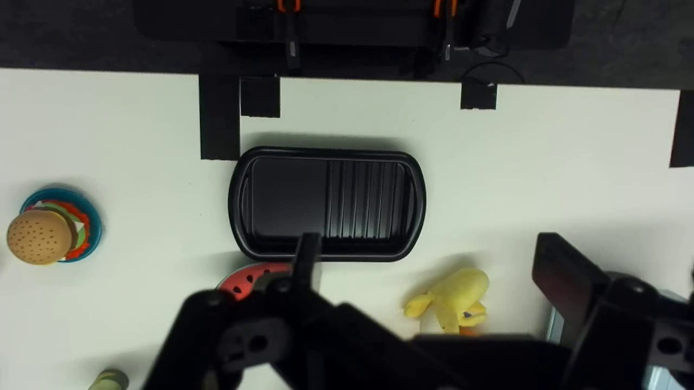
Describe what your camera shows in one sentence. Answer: A black tray with a ridged section sits among a toy burger on a blue dish, a yellow plush toy and a red item with dark spots, with dark gripper parts in the foreground.
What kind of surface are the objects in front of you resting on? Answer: A white tabletop
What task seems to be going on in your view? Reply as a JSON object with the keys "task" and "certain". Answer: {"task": "possibly picking up or arranging toy items, though no object is clearly being held", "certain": false}
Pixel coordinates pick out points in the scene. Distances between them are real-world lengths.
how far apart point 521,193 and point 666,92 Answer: Roughly 24.5 cm.
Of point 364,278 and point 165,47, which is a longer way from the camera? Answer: It's point 165,47.
